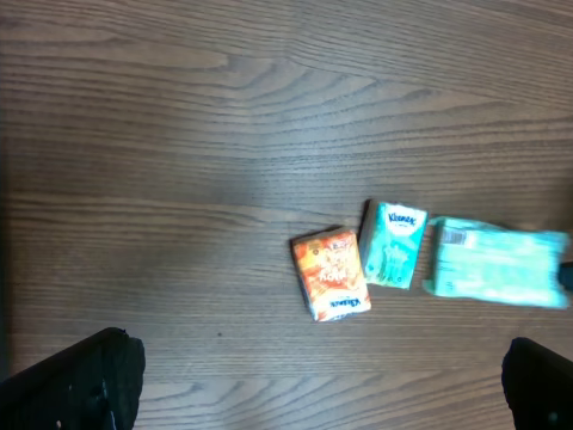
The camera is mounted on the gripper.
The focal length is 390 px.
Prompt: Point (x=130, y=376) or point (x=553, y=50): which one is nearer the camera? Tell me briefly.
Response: Comparing point (x=130, y=376) and point (x=553, y=50), the smaller distance from the camera belongs to point (x=130, y=376).

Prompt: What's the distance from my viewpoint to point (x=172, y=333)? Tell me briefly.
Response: Along the camera's viewing axis, point (x=172, y=333) is 34.2 cm out.

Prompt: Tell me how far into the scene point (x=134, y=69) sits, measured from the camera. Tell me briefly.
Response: The distance from the camera to point (x=134, y=69) is 30.6 cm.

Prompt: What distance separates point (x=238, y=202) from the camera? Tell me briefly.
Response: From the lens, point (x=238, y=202) is about 33.5 cm away.

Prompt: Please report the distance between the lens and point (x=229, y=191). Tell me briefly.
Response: From the viewpoint of this photo, point (x=229, y=191) is 33.2 cm away.

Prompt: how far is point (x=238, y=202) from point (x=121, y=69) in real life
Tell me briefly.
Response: As the crow flies, point (x=121, y=69) to point (x=238, y=202) is 13.4 cm.

